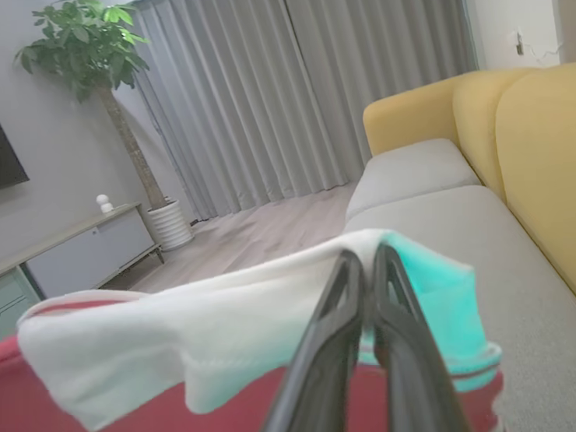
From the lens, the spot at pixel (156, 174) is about 383.5 cm away.
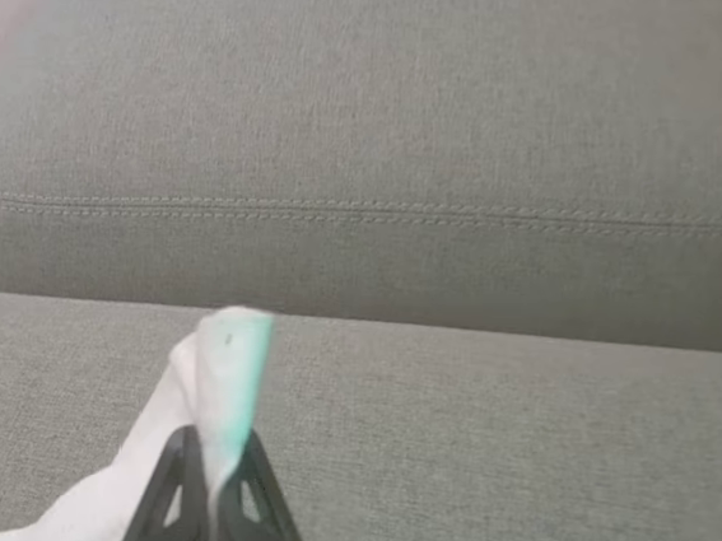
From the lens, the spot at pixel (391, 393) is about 25.0 cm away.
